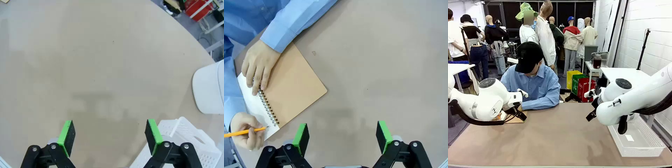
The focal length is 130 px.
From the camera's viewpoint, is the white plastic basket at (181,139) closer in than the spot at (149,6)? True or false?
true
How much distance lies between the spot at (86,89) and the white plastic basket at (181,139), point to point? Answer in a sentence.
Measured in 3D, the distance from the spot at (86,89) to the white plastic basket at (181,139) is 25.9 centimetres.
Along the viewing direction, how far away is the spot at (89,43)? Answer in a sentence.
Measured from the camera, the spot at (89,43) is 25.9 centimetres away.
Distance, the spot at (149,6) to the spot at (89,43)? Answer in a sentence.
The distance from the spot at (149,6) to the spot at (89,43) is 21.5 centimetres.
